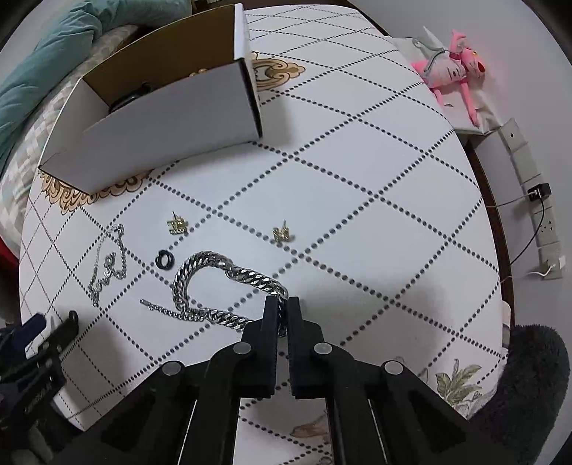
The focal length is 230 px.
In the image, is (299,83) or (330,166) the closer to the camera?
(330,166)

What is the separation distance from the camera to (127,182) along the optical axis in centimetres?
15.7

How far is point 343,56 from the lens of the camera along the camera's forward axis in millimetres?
178

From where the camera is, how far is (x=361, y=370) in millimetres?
64

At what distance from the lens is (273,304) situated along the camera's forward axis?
0.11 meters

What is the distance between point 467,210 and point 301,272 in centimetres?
13.5

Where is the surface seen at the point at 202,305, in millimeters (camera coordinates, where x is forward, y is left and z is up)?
(130, 52, -45)

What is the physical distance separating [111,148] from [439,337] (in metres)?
0.26

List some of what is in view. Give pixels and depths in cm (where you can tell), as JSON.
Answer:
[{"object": "white cardboard box", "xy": [165, 130], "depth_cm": 12.0}, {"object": "black ring", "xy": [164, 260]}, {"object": "table", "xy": [376, 215], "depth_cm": 13.7}, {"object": "thick silver curb-chain bracelet", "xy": [198, 259]}, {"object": "thin silver chain", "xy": [108, 267]}]

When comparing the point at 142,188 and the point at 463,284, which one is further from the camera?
the point at 142,188

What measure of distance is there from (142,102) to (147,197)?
8.0 cm

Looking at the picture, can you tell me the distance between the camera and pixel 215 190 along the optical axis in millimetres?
148

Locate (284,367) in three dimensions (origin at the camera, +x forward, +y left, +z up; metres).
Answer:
(0.119, 0.001, -0.080)

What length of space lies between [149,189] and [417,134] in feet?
0.71

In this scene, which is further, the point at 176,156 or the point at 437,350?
the point at 176,156

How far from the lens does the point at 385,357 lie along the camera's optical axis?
0.12m

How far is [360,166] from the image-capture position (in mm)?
146

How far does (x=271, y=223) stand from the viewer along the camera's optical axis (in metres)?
0.14
